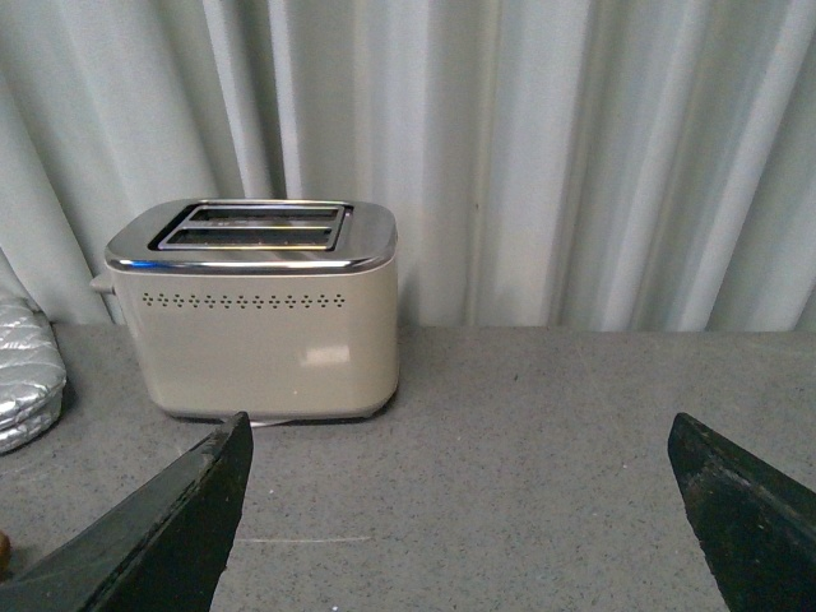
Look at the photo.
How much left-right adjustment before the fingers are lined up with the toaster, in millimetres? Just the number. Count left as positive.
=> 132
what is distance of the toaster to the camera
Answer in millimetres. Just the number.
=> 419
